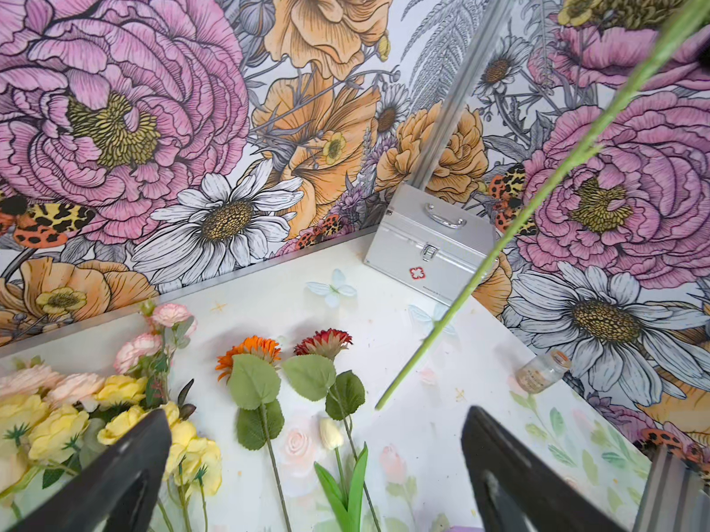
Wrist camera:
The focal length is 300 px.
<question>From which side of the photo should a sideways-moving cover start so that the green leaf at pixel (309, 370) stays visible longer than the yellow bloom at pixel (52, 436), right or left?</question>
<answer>Left.</answer>
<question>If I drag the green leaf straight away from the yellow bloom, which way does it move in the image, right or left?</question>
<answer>Right.</answer>
